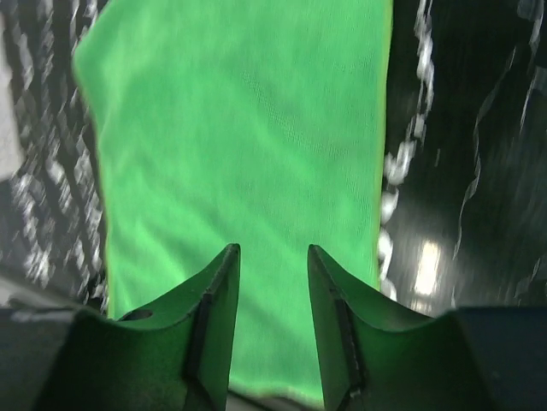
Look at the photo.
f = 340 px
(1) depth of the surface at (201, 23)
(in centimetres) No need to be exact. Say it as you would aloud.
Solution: Twenty-six centimetres.
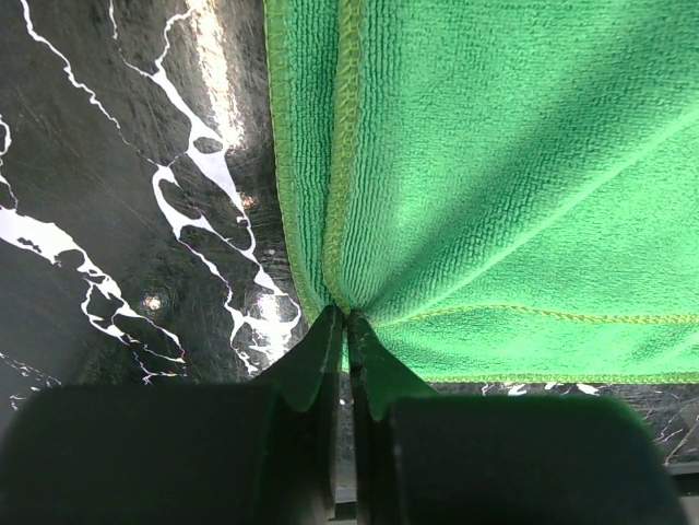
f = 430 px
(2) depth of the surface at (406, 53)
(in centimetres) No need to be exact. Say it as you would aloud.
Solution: Ten centimetres.
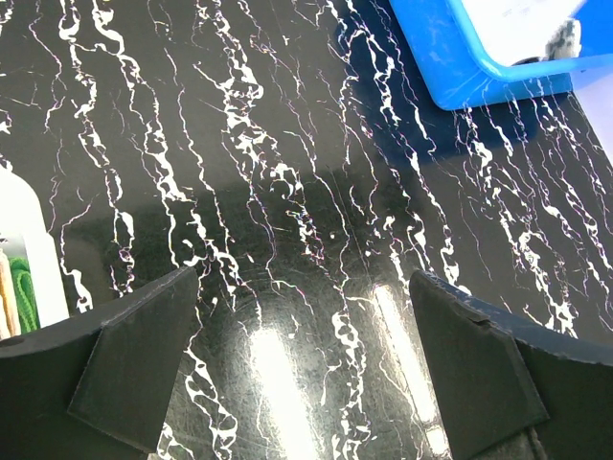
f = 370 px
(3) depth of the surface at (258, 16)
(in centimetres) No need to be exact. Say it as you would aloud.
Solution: Fifty-one centimetres.
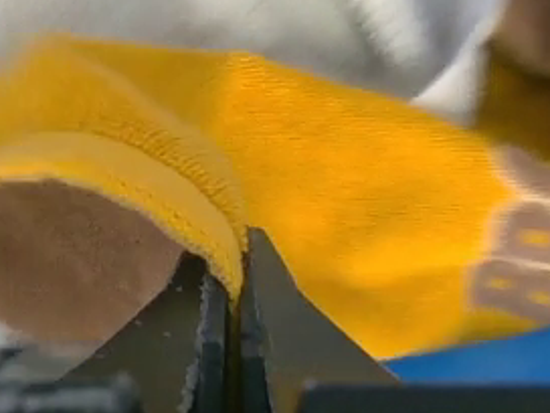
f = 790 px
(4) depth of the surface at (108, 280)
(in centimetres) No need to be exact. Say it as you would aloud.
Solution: Seventeen centimetres.
